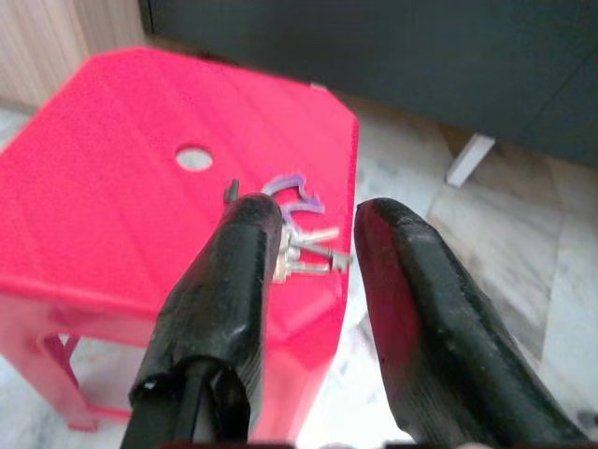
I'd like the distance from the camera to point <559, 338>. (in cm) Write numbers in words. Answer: seventy centimetres
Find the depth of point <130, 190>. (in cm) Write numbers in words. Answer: twenty-four centimetres
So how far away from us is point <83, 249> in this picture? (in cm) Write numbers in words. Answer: twenty-one centimetres
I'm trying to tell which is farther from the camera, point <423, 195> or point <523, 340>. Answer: point <423, 195>
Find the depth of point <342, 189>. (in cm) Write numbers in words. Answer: twenty-eight centimetres
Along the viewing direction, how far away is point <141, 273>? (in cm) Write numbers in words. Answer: twenty-one centimetres
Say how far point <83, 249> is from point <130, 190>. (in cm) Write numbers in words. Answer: five centimetres
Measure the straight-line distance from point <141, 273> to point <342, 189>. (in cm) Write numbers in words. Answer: fifteen centimetres
